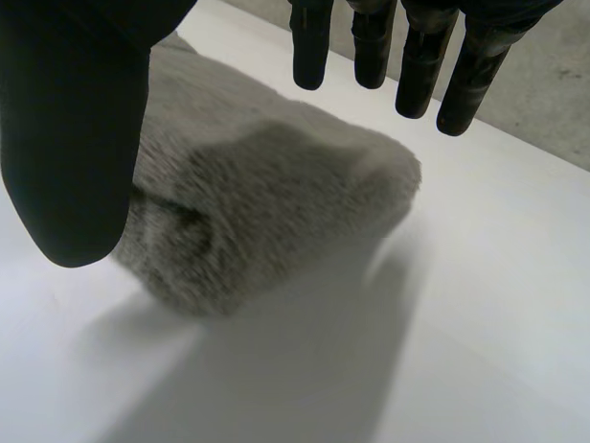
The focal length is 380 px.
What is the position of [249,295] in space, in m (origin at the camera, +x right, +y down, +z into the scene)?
(-0.019, 0.031, 0.158)

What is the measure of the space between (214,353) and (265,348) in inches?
0.78

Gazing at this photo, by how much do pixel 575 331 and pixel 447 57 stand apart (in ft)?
1.711

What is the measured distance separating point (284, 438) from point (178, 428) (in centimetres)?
3.3

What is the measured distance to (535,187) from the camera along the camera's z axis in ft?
1.329

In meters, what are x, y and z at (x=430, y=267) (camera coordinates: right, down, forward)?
(0.079, 0.026, 0.219)

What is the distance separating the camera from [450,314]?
192 millimetres

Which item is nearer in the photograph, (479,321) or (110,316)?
(110,316)

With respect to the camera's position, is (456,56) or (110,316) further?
(456,56)

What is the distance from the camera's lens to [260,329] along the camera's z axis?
0.149 m

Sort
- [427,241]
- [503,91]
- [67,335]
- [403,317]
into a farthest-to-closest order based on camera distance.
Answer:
[503,91] > [427,241] > [403,317] > [67,335]

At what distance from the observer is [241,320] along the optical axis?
14.9 cm

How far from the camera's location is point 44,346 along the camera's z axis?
12.2cm

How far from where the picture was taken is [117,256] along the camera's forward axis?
15.5 centimetres

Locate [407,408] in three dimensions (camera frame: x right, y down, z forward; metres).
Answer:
(0.043, 0.071, 0.143)

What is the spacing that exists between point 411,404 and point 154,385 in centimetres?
9.5

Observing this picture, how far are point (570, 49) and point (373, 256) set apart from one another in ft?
1.810

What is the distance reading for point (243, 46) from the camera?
51.7cm

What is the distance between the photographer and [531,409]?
16.0 centimetres

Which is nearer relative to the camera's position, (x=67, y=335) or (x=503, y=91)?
(x=67, y=335)

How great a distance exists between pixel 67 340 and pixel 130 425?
3.6 centimetres

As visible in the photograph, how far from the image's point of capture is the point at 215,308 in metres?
0.148

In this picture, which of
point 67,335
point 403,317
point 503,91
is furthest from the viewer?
point 503,91
